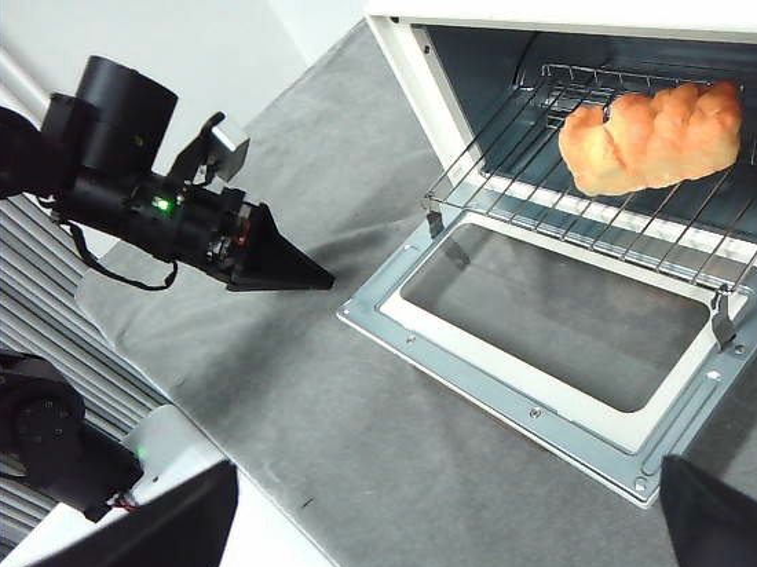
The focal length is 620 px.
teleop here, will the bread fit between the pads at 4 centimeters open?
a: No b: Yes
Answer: a
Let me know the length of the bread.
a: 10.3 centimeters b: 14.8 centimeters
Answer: a
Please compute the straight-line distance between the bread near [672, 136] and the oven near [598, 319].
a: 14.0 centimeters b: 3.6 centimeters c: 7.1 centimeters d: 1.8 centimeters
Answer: a
